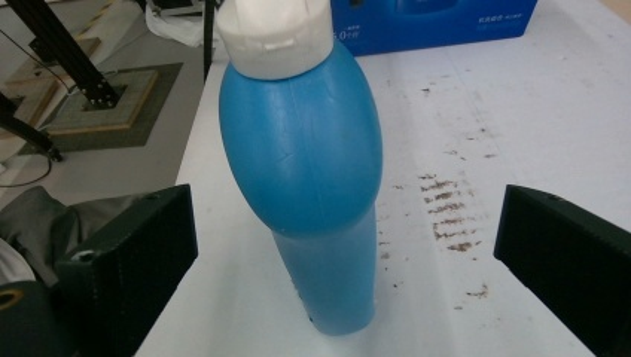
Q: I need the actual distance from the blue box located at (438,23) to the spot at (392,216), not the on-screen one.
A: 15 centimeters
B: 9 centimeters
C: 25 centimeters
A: C: 25 centimeters
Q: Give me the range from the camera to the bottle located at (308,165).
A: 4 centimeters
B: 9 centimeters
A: B: 9 centimeters
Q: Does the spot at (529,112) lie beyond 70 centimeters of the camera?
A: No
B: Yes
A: A: No
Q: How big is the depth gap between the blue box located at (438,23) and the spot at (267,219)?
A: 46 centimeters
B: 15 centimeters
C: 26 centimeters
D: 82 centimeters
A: C: 26 centimeters
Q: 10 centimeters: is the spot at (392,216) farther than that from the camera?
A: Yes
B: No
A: A: Yes
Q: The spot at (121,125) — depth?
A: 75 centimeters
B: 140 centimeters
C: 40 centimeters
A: B: 140 centimeters
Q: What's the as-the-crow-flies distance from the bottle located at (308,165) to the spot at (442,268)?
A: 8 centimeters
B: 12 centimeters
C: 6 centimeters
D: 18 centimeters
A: D: 18 centimeters
